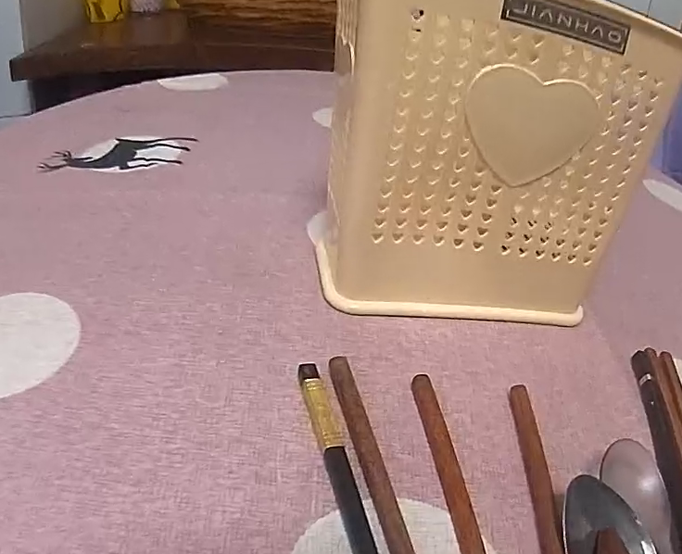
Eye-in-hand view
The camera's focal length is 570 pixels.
The range from the camera to the cream perforated utensil holder at pixel (499, 147) is 0.210m.
Given the black chopstick at pixel (356, 509) and pixel (318, 433), the farther one from the lens is pixel (318, 433).
From the camera's viewpoint, the farther of pixel (13, 71) and the pink dotted table at pixel (92, 453) is pixel (13, 71).
The camera is separated from pixel (286, 100) by 0.508m.
The distance of pixel (318, 433) from the pink dotted table at pixel (92, 453) is about 0.078m.
The distance from the camera to pixel (315, 434) is 0.190m.
Measured from the camera, pixel (227, 433) is 0.186m away.
In camera coordinates, pixel (542, 41) has a depth of 0.186m.
